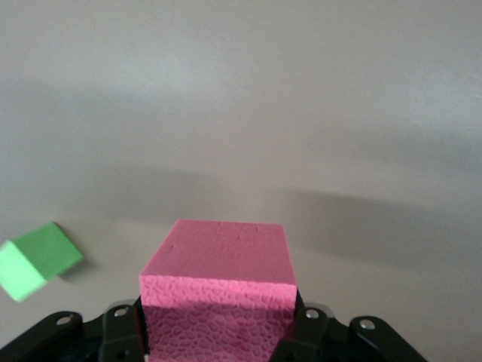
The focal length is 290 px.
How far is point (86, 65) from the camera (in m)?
0.316
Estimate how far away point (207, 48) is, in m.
0.289
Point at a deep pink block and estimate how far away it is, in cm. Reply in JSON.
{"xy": [218, 283], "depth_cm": 11.1}
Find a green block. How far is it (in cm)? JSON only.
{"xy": [41, 254], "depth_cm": 34.1}
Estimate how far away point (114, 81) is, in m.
0.315
